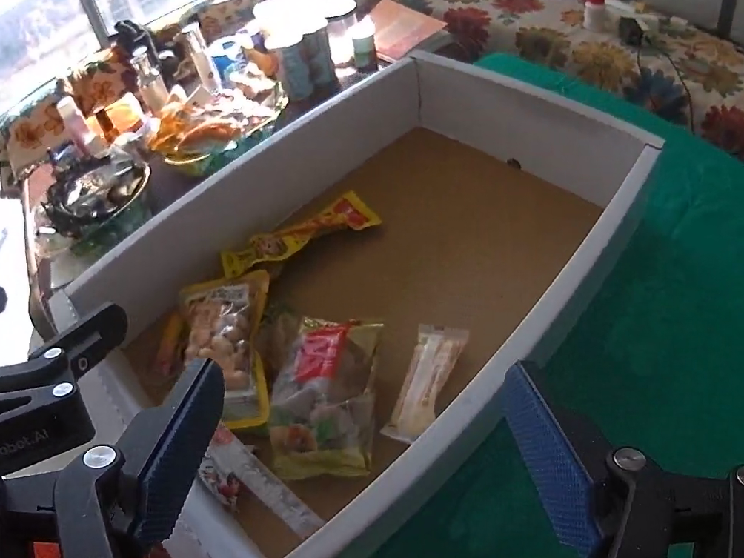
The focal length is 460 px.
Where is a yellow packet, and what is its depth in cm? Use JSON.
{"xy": [346, 213], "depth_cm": 47.8}
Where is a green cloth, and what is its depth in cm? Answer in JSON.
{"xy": [741, 333], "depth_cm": 30.6}
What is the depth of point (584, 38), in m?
0.862
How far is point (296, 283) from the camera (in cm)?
43.6
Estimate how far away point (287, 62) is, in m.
0.769
